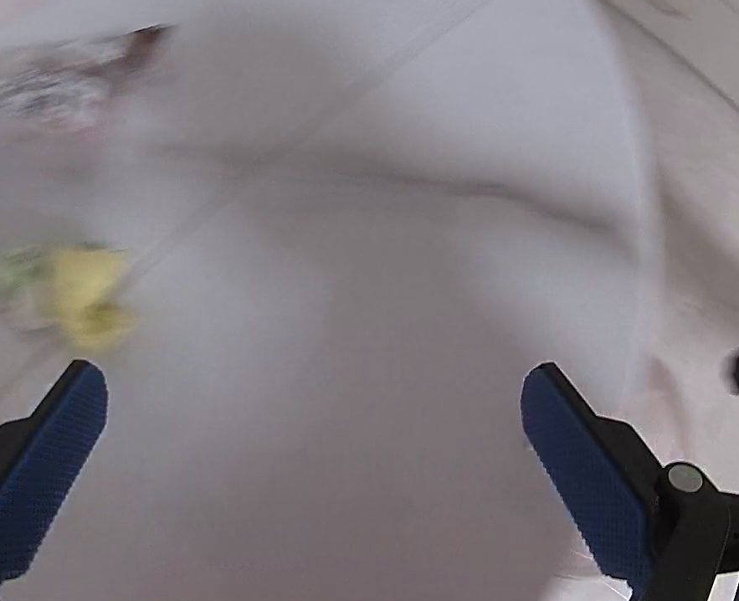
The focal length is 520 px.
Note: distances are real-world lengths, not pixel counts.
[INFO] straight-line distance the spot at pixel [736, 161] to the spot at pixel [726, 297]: 55.7 cm
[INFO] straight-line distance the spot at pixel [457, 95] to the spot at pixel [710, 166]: 152.7 cm
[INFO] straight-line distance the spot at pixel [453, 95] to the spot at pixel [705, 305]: 124.9 cm
